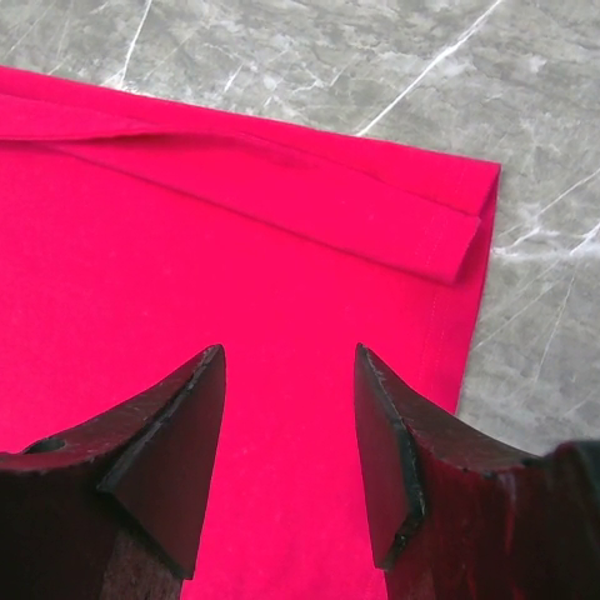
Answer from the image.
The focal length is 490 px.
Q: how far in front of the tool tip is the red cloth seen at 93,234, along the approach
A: approximately 129 millimeters
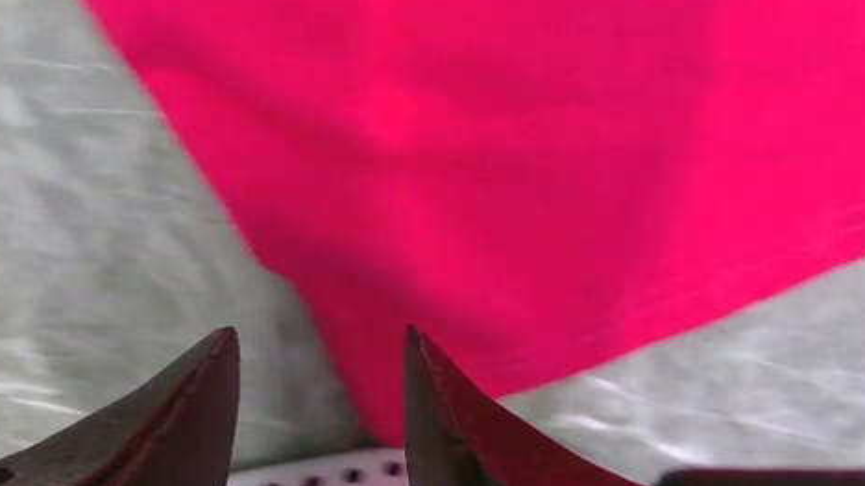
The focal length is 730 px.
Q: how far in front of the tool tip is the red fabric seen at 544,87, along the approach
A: approximately 48 millimeters
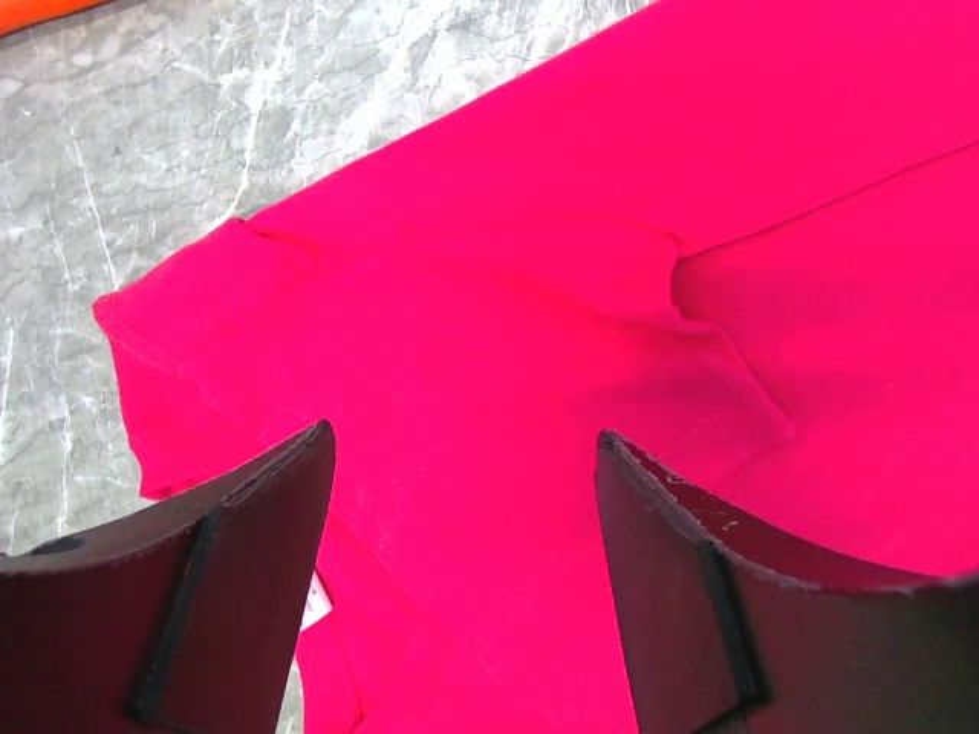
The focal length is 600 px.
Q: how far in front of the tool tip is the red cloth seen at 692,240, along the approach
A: approximately 98 millimeters
